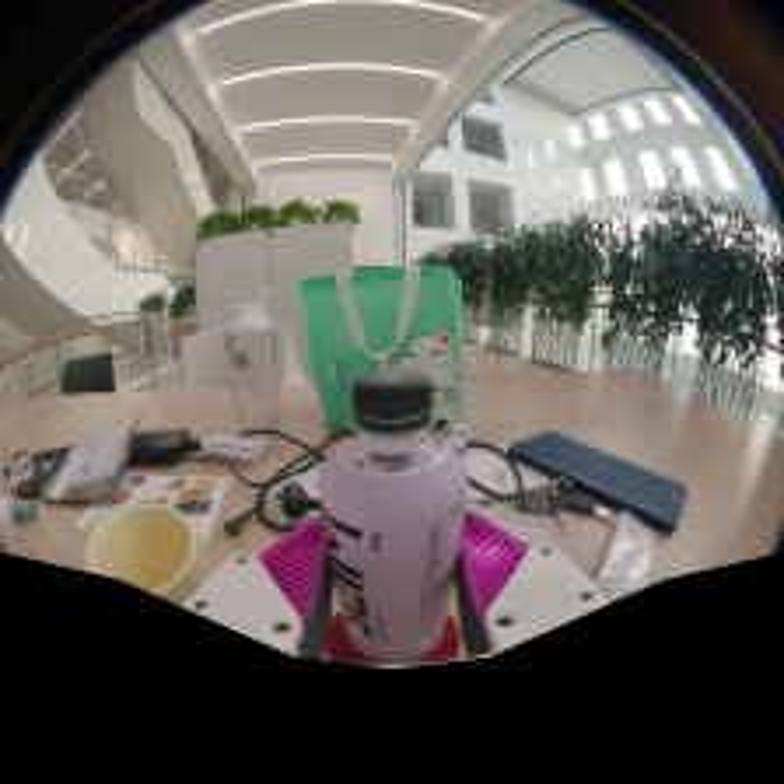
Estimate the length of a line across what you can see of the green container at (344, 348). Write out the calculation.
True span ≈ 24.1 cm
Edge pixels: (308, 350), (459, 341)
Span in the image = √((459 - 308)² + (350 - 341)²) = 151 px
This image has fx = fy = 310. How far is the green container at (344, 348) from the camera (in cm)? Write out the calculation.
Depth = focal length · true span / span in the image = 310 · 24.1 / 151 = 49.5 cm
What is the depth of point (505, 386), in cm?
77.8
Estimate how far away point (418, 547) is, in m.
0.088
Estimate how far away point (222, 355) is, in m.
0.839
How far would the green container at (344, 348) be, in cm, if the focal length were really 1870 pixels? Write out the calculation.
Depth = focal length · true span / span in the image = 1870 · 24.1 / 151 = 298.5 cm
